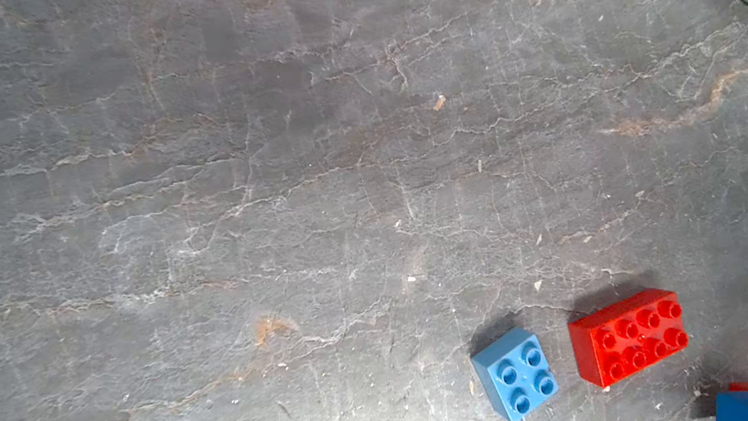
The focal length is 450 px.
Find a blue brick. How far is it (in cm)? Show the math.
Location: (516, 375)
Endpoints: (485, 390), (545, 360)
Size in the image = sqrt((545 - 485)^2 + (390 - 360)^2) = 67 px
Real size ≈ 3.4 cm
Depth = focal length * real size / size in the image = 450 * 3.4 / 67 = 22.8 cm
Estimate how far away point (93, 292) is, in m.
0.19
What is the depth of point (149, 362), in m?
0.20
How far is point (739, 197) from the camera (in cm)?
30.2
